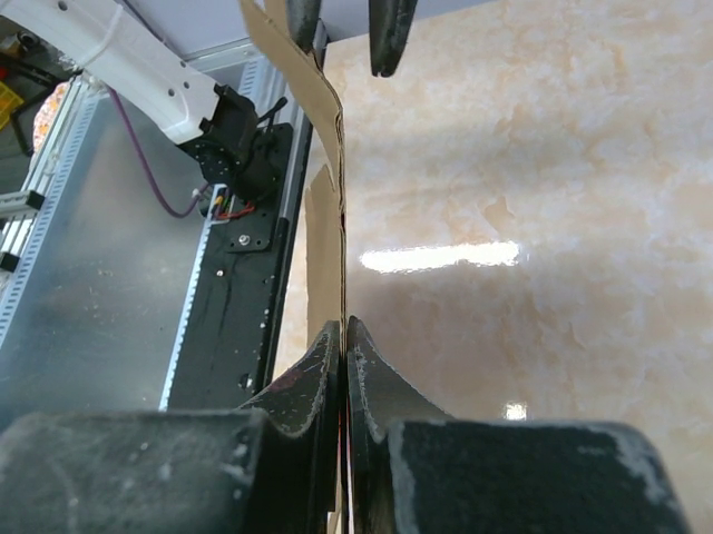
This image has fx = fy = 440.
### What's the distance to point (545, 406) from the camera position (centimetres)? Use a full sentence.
The estimated depth of point (545, 406) from the camera is 37.9 centimetres.

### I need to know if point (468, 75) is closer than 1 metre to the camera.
Yes.

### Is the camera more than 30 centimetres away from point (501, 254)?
Yes.

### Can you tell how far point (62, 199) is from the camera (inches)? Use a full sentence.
Point (62, 199) is at a depth of 29.7 inches.

